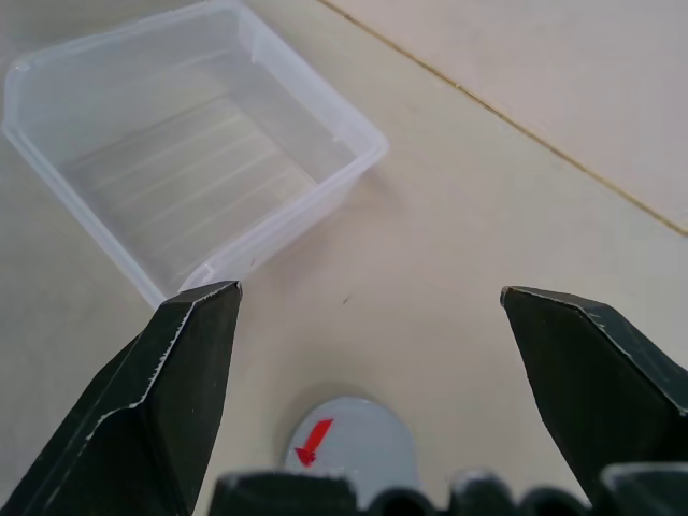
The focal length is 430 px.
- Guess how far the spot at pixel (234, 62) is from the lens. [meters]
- 0.230 meters
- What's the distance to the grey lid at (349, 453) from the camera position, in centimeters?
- 15.5 centimeters
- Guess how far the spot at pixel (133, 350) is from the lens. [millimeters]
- 65 millimeters
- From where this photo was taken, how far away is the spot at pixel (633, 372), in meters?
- 0.061 meters
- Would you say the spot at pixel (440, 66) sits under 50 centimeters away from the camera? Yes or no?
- yes
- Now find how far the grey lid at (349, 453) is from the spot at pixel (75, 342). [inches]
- 4.2 inches
